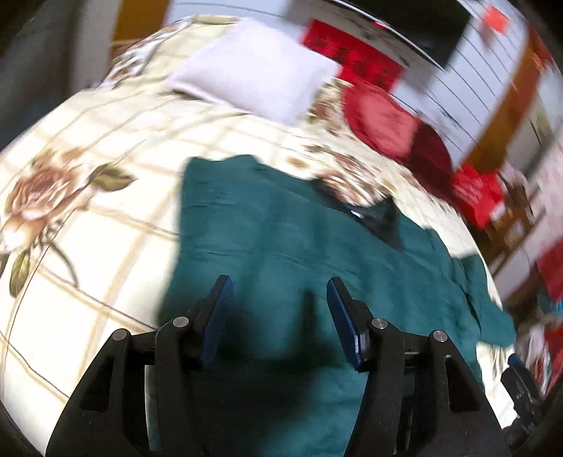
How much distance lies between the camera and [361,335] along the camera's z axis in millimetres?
71

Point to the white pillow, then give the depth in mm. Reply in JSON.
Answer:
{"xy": [257, 70], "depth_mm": 472}

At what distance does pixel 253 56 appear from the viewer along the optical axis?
1.514 feet

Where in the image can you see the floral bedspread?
(88, 175)

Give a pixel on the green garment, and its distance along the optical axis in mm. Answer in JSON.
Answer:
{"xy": [281, 239], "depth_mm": 178}

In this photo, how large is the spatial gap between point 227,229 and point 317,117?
69.6 cm

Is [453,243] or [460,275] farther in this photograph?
[453,243]

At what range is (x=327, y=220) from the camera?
0.680 ft

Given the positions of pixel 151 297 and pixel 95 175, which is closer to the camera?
pixel 151 297

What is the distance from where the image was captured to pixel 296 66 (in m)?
0.505

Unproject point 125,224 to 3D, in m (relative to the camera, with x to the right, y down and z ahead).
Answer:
(-0.161, -0.006, 0.187)

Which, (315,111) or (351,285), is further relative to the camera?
(315,111)

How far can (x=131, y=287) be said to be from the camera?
152 millimetres

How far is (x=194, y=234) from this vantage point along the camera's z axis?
0.159 meters

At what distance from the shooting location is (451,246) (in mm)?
448

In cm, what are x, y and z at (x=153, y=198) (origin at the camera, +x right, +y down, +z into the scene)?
(-14.7, -3.7, 22.2)

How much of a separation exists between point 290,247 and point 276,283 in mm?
33

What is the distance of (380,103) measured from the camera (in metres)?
0.760

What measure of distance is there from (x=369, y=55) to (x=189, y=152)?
919mm

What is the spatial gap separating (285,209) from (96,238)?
0.645 ft
